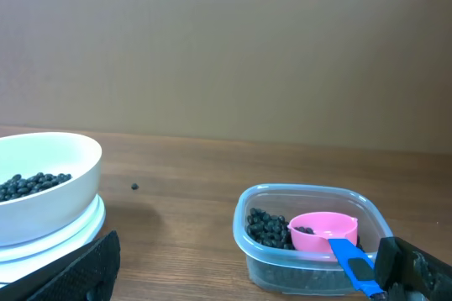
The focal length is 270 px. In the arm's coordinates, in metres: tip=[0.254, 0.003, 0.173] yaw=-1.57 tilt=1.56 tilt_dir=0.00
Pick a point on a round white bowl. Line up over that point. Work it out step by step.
Round white bowl: pixel (24, 218)
Spot straight below the gripper: below the image
Error right in the image ≈ -0.204 m
Error up in the image ≈ 0.125 m
Image right, in the arm's axes = (cos(yaw), sin(yaw)) = (cos(-1.57), sin(-1.57)) = (0.001, -1.000)
Image up, in the arm's axes = (-sin(yaw), cos(yaw)) = (1.000, 0.001)
Move = error right · image right + error up · image up = -0.204 · (0.001, -1.000) + 0.125 · (1.000, 0.001) = (0.125, 0.204) m
Target = tip + move = (0.254, 0.003) + (0.125, 0.204) = (0.379, 0.207) m
Distance to move = √(0.125² + 0.204²) = 0.239 m
Lined up to begin with (within 0.02 m)? 0.239 ≥ 0.02, so no
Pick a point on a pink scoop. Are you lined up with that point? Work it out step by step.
Pink scoop: pixel (334, 225)
Spot straight below the gripper: below the image
Error right in the image ≈ 0.107 m
Error up in the image ≈ 0.186 m
Image right, in the arm's axes = (cos(yaw), sin(yaw)) = (cos(-1.57), sin(-1.57)) = (0.001, -1.000)
Image up, in the arm's axes = (-sin(yaw), cos(yaw)) = (1.000, 0.001)
Move = error right · image right + error up · image up = 0.107 · (0.001, -1.000) + 0.186 · (1.000, 0.001) = (0.186, -0.107) m
Target = tip + move = (0.254, 0.003) + (0.186, -0.107) = (0.440, -0.104) m
Distance to move = √(0.186² + (-0.107)²) = 0.215 m
Lined up (within 0.02 m)? 0.215 ≥ 0.02, so no
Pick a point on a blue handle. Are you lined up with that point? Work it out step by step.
Blue handle: pixel (345, 250)
Spot straight below the gripper: below the image
Error right in the image ≈ 0.088 m
Error up in the image ≈ 0.106 m
Image right, in the arm's axes = (cos(yaw), sin(yaw)) = (cos(-1.57), sin(-1.57)) = (0.001, -1.000)
Image up, in the arm's axes = (-sin(yaw), cos(yaw)) = (1.000, 0.001)
Move = error right · image right + error up · image up = 0.088 · (0.001, -1.000) + 0.106 · (1.000, 0.001) = (0.106, -0.088) m
Target = tip + move = (0.254, 0.003) + (0.106, -0.088) = (0.360, -0.085) m
Distance to move = √(0.106² + (-0.088)²) = 0.138 m
Lined up (within 0.02 m)? 0.138 ≥ 0.02, so no
